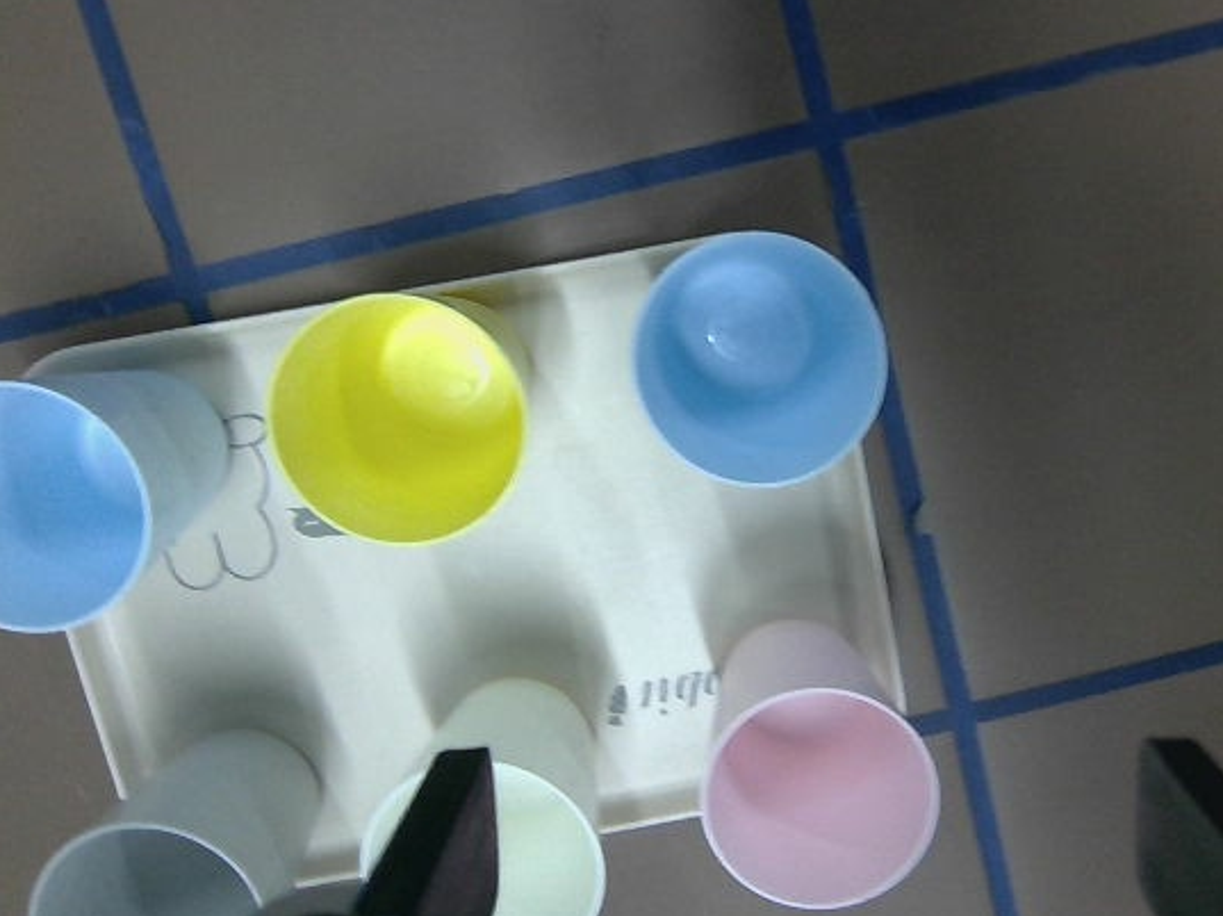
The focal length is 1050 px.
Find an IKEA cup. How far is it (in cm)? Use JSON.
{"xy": [71, 518], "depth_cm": 32.6}
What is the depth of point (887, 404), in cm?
36.8
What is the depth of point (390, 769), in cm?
38.3
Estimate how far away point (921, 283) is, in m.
0.362
